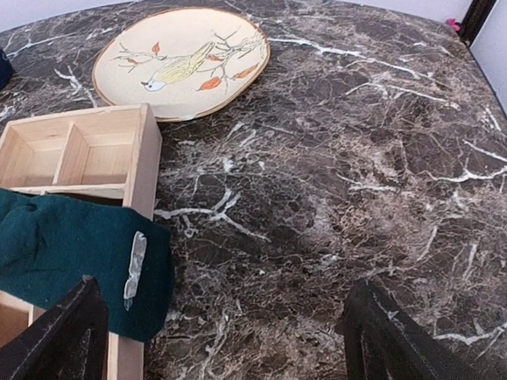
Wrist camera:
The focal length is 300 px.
Lateral offset direction of the fabric at (28,246) relative to the TCP: left or right? left
Relative to the gripper, how far over to the left or right is the round cream plate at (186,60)? 5 centimeters left
Distance from the jaw tips to the fabric at (28,246) along the approach axis? ~7 centimeters
